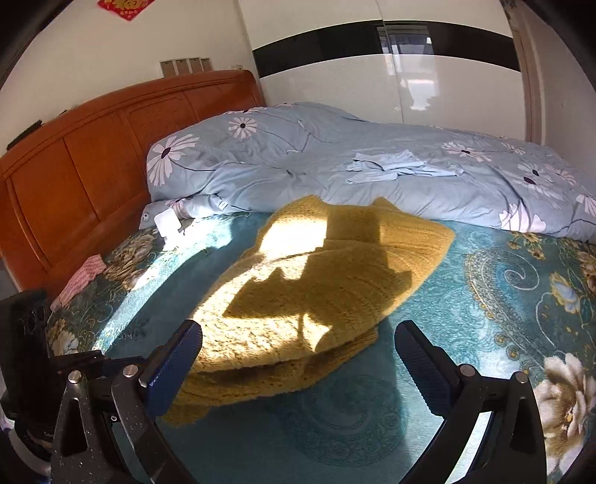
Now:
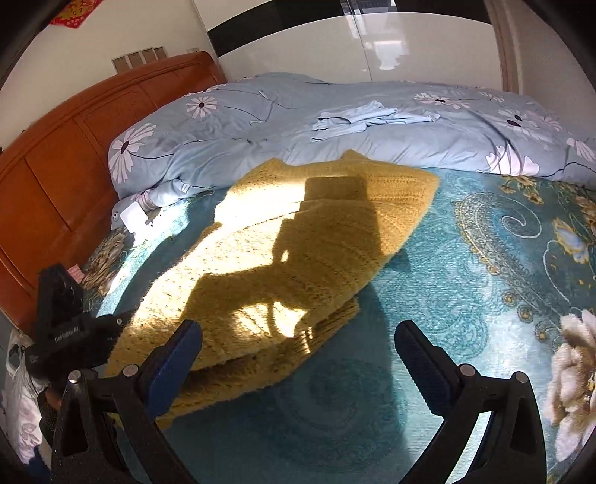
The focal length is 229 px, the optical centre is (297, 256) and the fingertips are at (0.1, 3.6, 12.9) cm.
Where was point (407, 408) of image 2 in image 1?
[408, 418]
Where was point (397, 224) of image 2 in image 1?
[415, 270]
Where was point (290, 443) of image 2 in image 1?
[310, 440]
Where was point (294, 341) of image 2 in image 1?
[324, 356]
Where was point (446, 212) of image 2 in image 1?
[457, 263]
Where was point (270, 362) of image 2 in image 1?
[302, 371]
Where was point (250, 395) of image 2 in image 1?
[282, 396]
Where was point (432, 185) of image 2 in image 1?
[448, 239]
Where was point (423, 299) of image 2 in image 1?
[429, 333]
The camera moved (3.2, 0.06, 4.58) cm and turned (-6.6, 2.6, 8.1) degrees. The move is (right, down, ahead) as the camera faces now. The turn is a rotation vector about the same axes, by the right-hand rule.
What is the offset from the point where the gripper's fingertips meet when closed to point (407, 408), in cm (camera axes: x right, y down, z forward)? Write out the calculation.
Match in image 1: (408, 418)
Lens distortion: too large to triangulate
Estimated depth ~ 13.1 cm
Right of the camera ~ 8.4 cm
Down from the camera ~ 11.5 cm
From the fingertips = (right, down, depth) - fingertips = (8.4, 11.5, 13.1) - (0.1, 3.6, 12.9) = (8.3, 7.9, 0.2) cm
Is that point where the fingertips would close? no
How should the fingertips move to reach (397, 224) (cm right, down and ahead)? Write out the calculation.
Match in image 1: (415, 270)
Lens distortion: too large to triangulate
Estimated depth ~ 20.8 cm
Right of the camera ~ 9.8 cm
Down from the camera ~ -3.2 cm
From the fingertips = (right, down, depth) - fingertips = (9.8, -3.2, 20.8) - (0.1, 3.6, 12.9) = (9.7, -6.8, 7.9) cm
Is that point where the fingertips would close? no
